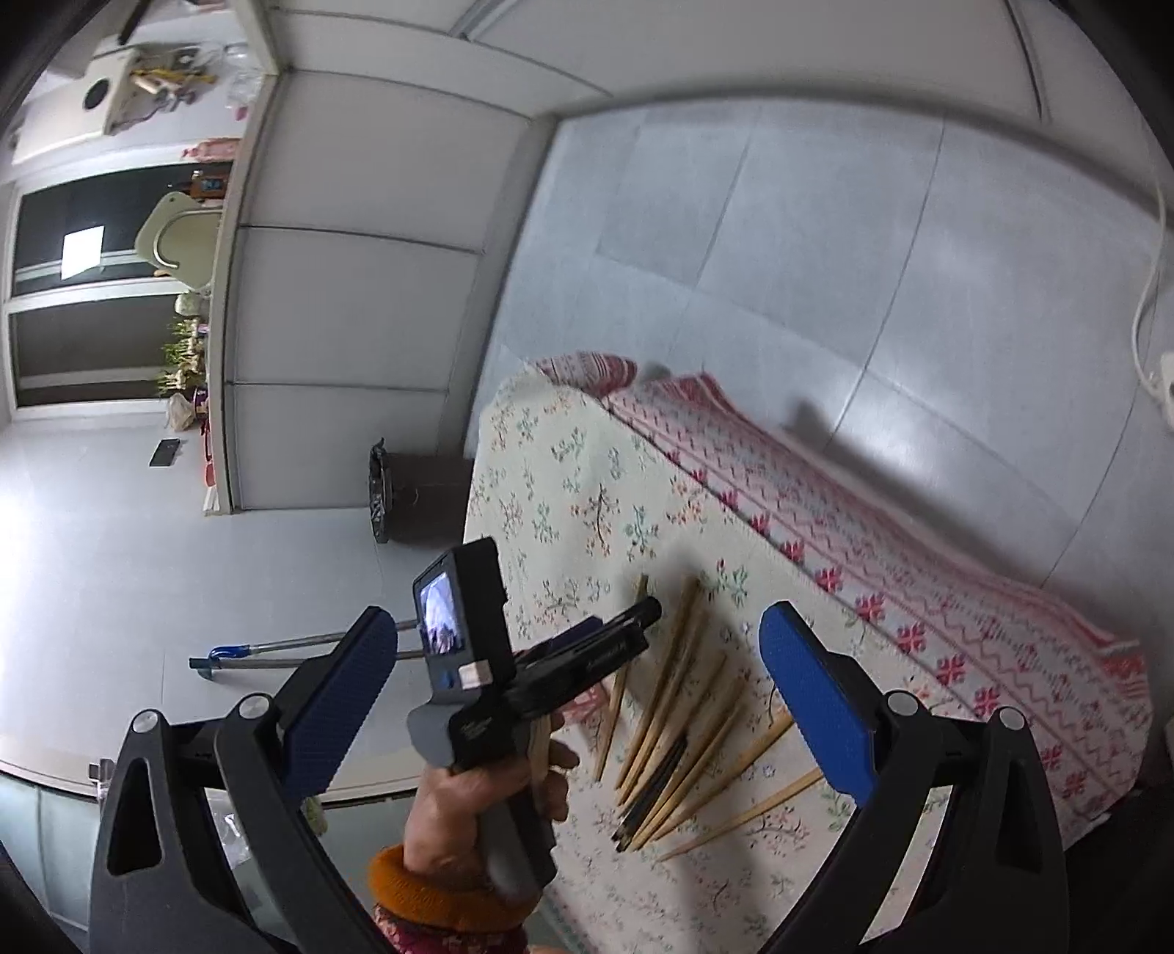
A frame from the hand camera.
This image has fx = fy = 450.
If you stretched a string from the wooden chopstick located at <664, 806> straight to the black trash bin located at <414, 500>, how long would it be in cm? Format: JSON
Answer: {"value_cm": 96.7}
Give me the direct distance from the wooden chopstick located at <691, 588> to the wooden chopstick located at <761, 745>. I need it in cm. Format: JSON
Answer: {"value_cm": 11.9}
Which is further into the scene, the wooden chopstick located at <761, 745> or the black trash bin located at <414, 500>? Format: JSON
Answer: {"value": "black trash bin"}
